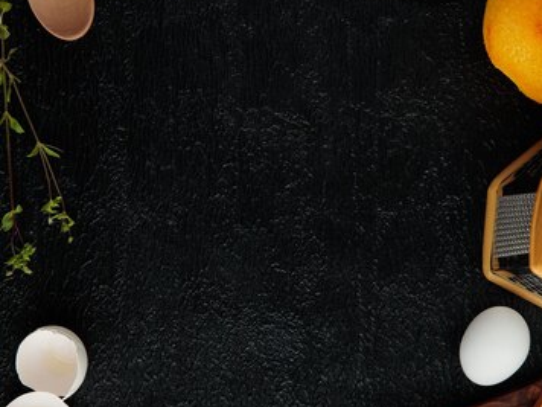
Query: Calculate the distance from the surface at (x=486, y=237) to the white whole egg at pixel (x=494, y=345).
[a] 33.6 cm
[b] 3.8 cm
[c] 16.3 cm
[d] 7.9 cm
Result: [d]
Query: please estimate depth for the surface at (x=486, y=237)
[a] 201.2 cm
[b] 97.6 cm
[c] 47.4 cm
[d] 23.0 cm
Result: [b]
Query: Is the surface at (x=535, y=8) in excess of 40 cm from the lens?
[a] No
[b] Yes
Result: [b]
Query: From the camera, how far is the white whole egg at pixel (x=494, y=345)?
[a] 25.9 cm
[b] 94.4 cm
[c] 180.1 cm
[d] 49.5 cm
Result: [b]
